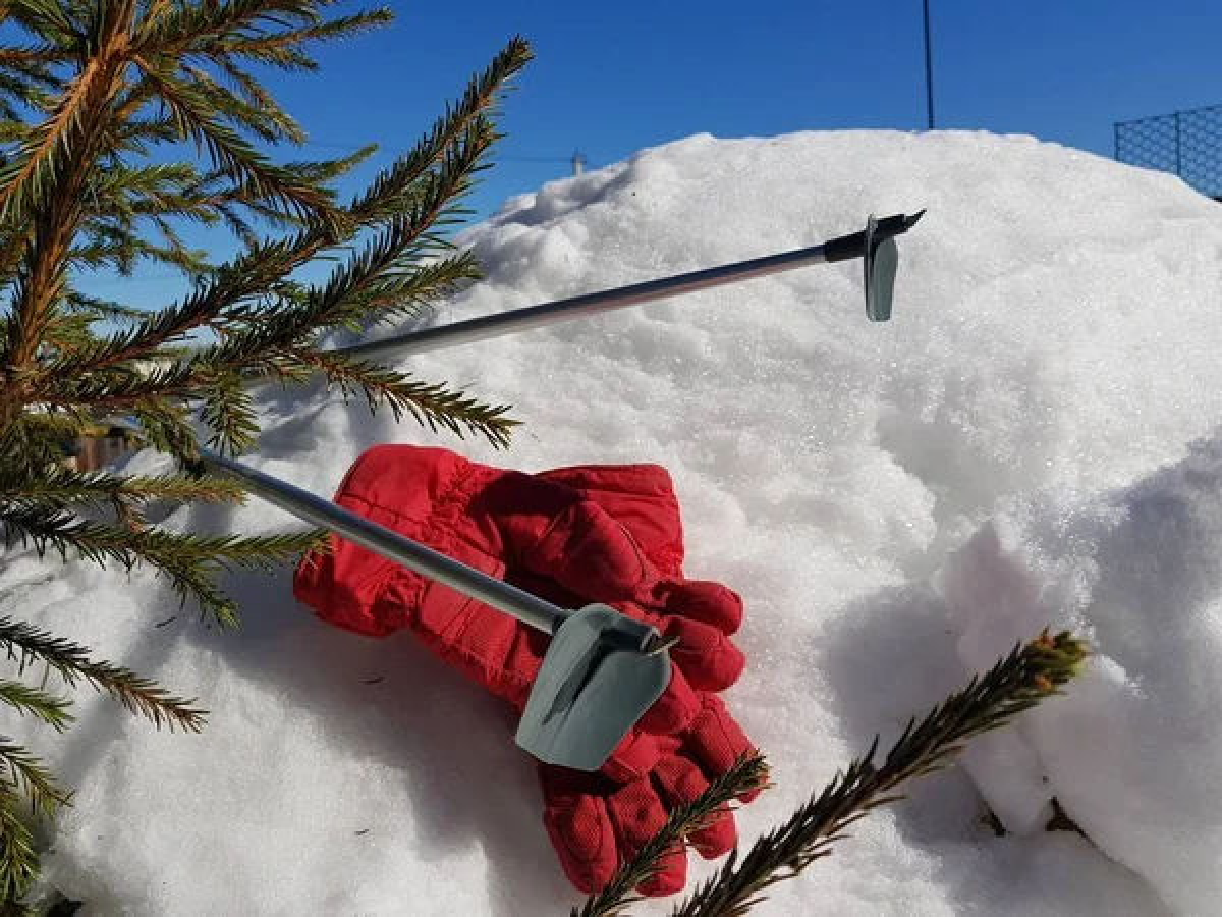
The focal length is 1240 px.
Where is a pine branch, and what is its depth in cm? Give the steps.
Position in the image: (412, 396)
Endpoints: (292, 353), (512, 433)
Size in pixels = sqrt((512 - 292)^2 + (433 - 353)^2) = 234 px
Physical size ≈ 10.8 cm
Distance = focal length * physical size / size in pixels = 1240 * 10.8 / 234 = 57.2 cm
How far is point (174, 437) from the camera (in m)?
0.541
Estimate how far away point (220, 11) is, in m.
0.475
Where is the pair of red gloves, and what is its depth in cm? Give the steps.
Position in the image: (575, 573)
Endpoints: (379, 447), (734, 842)
Size in pixels = sqrt((734 - 379)^2 + (842 - 447)^2) = 531 px
Physical size ≈ 31.8 cm
Distance = focal length * physical size / size in pixels = 1240 * 31.8 / 531 = 74.3 cm
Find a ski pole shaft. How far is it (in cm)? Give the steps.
Position in the image: (624, 294)
Endpoints: (335, 351), (921, 212)
Size in pixels = sqrt((921 - 335)^2 + (351 - 212)^2) = 602 px
Physical size ≈ 36.2 cm
Distance = focal length * physical size / size in pixels = 1240 * 36.2 / 602 = 74.6 cm
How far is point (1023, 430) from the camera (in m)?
0.912
